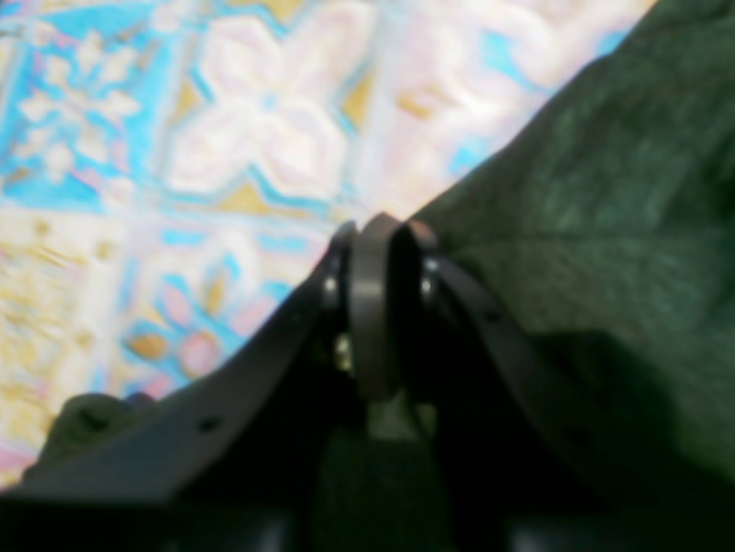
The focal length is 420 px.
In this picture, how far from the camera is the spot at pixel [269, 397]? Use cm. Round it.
About 6 cm from the camera.

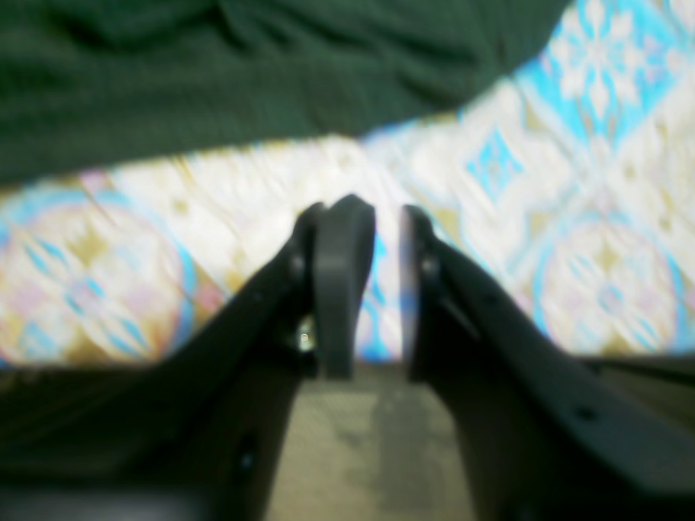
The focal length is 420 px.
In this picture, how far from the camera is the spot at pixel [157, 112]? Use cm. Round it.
About 19 cm from the camera.

